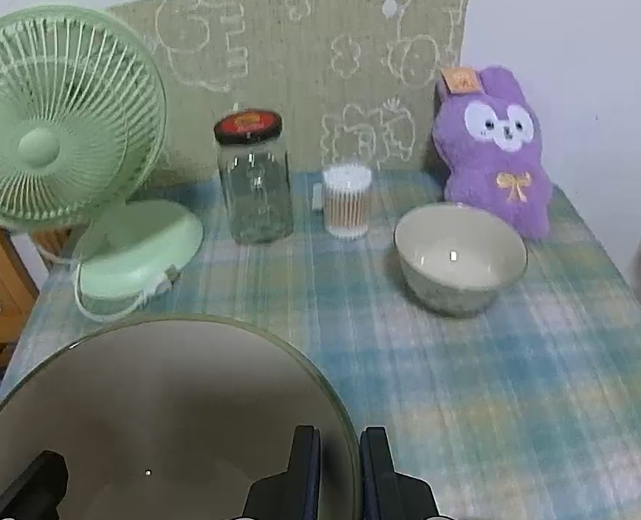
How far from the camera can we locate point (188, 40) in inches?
19.20

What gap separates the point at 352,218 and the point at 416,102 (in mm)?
189

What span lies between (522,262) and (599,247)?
0.706ft

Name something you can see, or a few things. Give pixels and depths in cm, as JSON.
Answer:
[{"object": "green desk fan", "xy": [52, 145], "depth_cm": 30.6}, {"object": "plaid-covered table", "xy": [487, 381], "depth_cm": 36.5}, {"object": "red-and-black lid", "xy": [249, 127], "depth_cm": 44.7}, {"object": "smaller cream bowl", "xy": [459, 257], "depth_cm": 44.2}, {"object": "purple plush rabbit", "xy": [498, 153], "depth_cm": 47.6}]

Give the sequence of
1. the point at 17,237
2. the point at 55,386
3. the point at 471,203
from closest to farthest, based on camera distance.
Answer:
the point at 55,386
the point at 471,203
the point at 17,237

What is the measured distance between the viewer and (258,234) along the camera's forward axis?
0.509m

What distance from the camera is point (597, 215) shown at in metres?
0.678

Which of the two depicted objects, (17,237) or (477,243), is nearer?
(477,243)

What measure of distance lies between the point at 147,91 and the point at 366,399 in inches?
12.26

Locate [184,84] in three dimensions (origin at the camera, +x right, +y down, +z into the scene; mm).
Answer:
(-169, -224, 524)

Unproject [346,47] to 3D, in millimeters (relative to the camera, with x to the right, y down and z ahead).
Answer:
(29, -259, 509)

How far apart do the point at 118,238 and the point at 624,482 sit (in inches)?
22.34

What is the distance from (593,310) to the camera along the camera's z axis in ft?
1.386

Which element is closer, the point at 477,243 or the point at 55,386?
the point at 55,386

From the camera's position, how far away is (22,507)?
4.05 inches

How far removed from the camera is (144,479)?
0.151 metres

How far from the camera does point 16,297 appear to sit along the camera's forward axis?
68.2 cm

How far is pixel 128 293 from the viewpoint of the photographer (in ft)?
1.523
